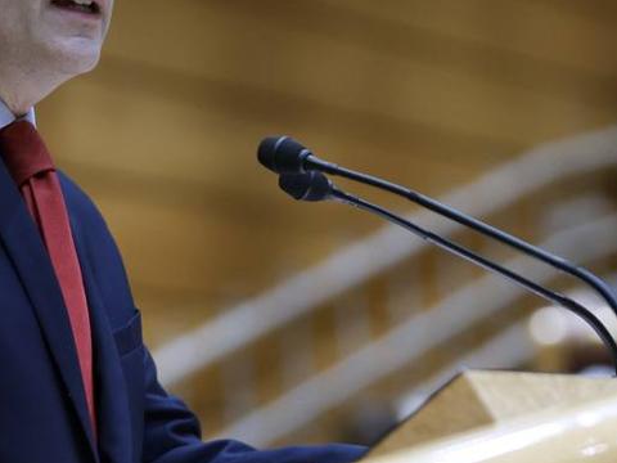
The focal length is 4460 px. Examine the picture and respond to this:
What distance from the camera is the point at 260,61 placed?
44.4 feet

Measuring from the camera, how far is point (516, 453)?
2.38m

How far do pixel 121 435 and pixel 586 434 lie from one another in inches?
25.0

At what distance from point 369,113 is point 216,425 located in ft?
7.33

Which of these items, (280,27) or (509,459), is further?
(280,27)

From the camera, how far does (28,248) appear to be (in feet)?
9.68

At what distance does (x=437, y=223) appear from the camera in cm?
1329

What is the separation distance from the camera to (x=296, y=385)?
13.1 meters

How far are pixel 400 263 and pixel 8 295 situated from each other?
1122 cm

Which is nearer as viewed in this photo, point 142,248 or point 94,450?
point 94,450

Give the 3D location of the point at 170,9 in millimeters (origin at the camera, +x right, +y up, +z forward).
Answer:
(-398, 639, 12865)

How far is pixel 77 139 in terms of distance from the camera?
1223cm

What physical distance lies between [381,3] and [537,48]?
167 centimetres

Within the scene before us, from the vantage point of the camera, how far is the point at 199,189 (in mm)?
12957

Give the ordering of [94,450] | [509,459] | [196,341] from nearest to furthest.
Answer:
[509,459], [94,450], [196,341]

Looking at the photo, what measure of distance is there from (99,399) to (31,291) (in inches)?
5.2

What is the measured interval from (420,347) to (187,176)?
129cm

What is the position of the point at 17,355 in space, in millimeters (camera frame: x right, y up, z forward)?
(-186, -79, 2851)

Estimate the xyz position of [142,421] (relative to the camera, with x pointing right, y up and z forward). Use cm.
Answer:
(-12, -14, 325)

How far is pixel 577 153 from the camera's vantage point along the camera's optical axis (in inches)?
632

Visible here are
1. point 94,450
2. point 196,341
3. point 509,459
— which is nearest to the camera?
point 509,459

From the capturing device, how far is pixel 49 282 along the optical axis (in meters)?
2.95
